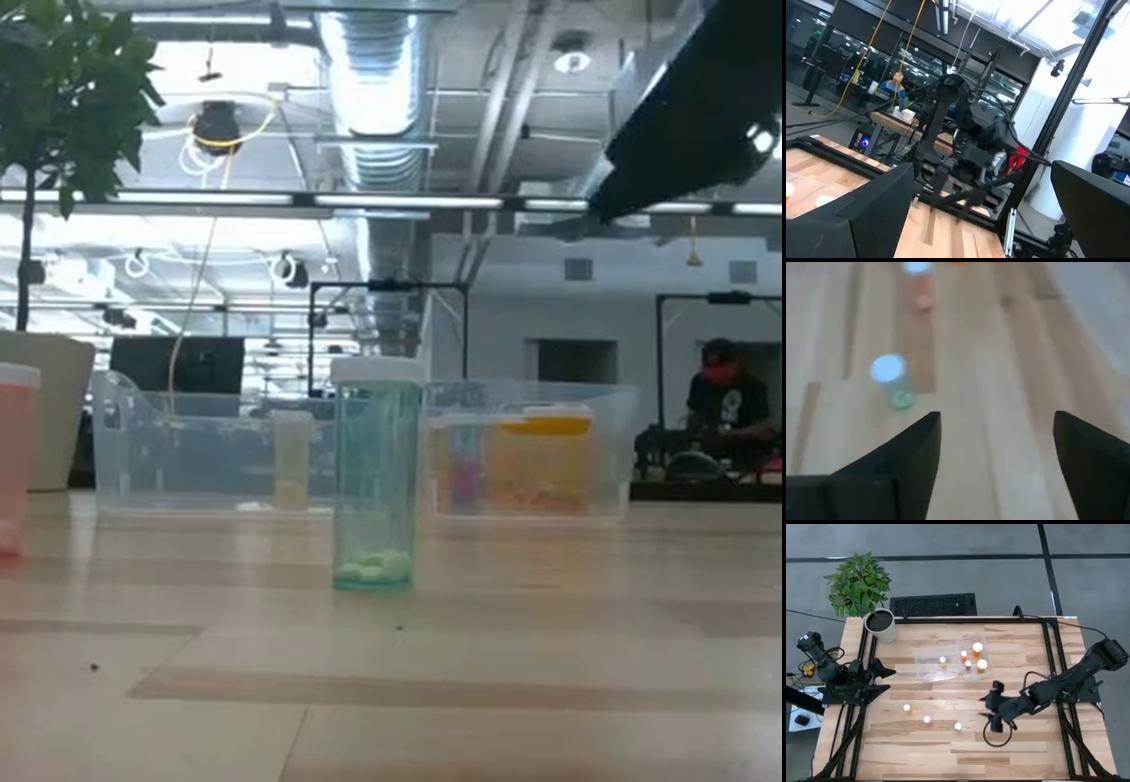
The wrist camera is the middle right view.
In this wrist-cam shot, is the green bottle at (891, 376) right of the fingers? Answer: Nope.
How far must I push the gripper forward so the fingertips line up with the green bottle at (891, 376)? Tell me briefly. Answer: The axial distance from the jaws to the green bottle at (891, 376) is 10.3 cm.
